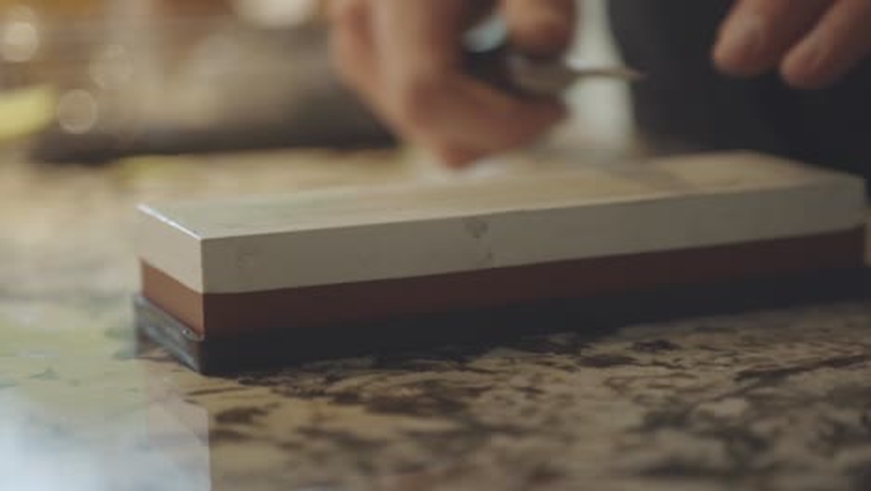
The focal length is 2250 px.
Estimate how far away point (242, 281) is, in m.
0.53
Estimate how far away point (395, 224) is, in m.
0.54
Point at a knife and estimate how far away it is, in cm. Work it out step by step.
Position in the image: (529, 67)
Opposite edges: (466, 53), (641, 79)
Size in pixels = √((641 - 466)² + (79 - 53)²) = 177 px
Actual size ≈ 5.5 cm
Depth = focal length × actual size / size in pixels = 2250 × 5.5 / 177 = 69.9 cm
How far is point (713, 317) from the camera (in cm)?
57.6
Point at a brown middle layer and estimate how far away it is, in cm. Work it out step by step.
Position in the image: (494, 285)
Opposite edges: (153, 302), (862, 252)
Size in pixels = √((862 - 153)² + (302 - 252)²) = 711 px
Actual size ≈ 17.5 cm
Depth = focal length × actual size / size in pixels = 2250 × 17.5 / 711 = 55.4 cm
